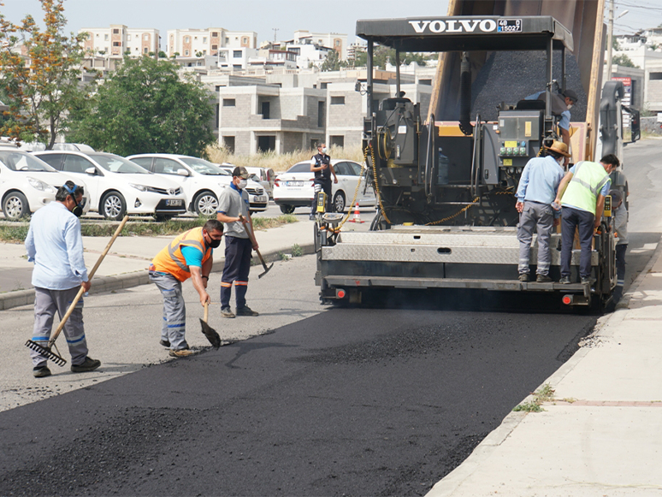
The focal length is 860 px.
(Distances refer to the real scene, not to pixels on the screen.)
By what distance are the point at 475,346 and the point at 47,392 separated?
381cm

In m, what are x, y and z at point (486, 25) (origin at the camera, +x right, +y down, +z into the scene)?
(1.78, -2.55, 9.84)

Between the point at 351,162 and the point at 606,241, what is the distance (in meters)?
15.4

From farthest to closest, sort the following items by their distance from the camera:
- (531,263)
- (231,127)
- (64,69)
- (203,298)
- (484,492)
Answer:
(231,127), (64,69), (531,263), (203,298), (484,492)

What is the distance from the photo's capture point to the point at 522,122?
31.7 feet

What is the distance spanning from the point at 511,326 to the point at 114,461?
5151 millimetres

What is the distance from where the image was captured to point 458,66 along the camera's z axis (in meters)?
12.1

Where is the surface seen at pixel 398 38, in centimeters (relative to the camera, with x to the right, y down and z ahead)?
(82, -255, 1043)

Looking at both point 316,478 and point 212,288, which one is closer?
point 316,478

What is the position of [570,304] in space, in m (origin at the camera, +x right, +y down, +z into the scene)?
(2.56, 0.59, 9.21)

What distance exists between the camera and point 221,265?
45.8 ft

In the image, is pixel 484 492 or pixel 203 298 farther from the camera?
pixel 203 298

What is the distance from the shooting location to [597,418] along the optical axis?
5.40 metres

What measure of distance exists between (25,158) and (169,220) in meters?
3.39

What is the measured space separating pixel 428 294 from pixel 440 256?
49.6 inches

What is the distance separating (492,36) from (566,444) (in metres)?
6.49

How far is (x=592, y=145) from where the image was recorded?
10.9 meters

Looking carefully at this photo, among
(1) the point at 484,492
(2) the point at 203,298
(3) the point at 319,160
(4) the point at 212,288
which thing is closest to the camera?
(1) the point at 484,492

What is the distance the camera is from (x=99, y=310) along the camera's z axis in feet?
32.9

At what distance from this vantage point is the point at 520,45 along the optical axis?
34.8 ft

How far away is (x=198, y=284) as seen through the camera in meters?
7.15

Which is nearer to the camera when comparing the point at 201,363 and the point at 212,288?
the point at 201,363

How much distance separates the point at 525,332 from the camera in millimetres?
8594
